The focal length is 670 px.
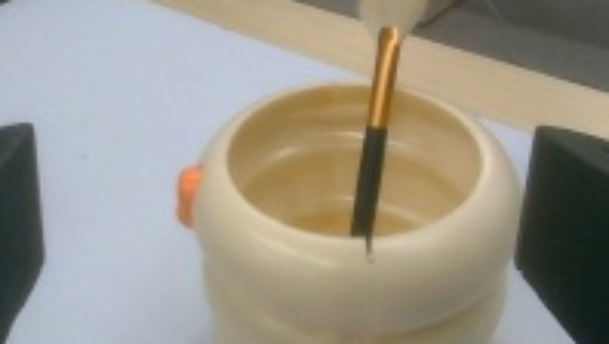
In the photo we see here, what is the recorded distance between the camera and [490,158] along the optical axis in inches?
8.34

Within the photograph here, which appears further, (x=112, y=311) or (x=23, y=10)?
(x=23, y=10)

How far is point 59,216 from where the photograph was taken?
0.337 m

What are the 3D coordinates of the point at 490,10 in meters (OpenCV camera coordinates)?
(0.527, -0.467, 1.971)

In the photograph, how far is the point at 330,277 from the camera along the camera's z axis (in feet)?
0.597

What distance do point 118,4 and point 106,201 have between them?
0.806ft

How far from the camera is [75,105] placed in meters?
0.416

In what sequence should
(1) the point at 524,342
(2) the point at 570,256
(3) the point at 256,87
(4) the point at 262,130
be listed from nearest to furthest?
(2) the point at 570,256 < (4) the point at 262,130 < (1) the point at 524,342 < (3) the point at 256,87

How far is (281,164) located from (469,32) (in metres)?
1.728

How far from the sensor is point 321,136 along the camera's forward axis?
0.857 feet

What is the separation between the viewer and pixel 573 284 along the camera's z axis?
3.81 inches

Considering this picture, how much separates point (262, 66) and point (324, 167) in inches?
7.71

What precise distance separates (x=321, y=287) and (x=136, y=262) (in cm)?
15.4

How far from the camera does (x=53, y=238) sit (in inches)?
12.80

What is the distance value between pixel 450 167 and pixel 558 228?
146mm

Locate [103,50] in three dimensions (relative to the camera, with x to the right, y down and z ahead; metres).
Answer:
(-0.149, -0.089, 0.473)

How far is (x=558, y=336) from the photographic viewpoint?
282mm

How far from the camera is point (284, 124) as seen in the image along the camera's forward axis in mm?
249

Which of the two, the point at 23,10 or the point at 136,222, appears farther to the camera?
the point at 23,10

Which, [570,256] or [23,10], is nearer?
[570,256]

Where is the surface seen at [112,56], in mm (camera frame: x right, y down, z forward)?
(-139, -83, 464)

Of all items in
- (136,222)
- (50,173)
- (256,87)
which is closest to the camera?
(136,222)

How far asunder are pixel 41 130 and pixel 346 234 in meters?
0.217
